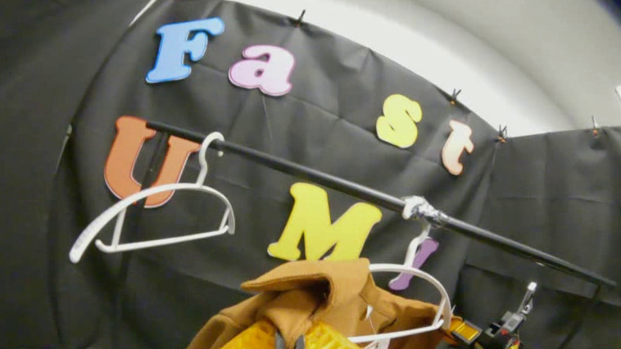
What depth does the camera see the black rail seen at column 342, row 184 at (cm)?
30.7 cm
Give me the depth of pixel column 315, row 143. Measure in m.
0.845 m
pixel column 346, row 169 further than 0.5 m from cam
yes
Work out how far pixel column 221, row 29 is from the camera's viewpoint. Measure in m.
0.779 m
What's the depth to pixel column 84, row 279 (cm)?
59.1 cm
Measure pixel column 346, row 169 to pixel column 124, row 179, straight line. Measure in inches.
28.2 in
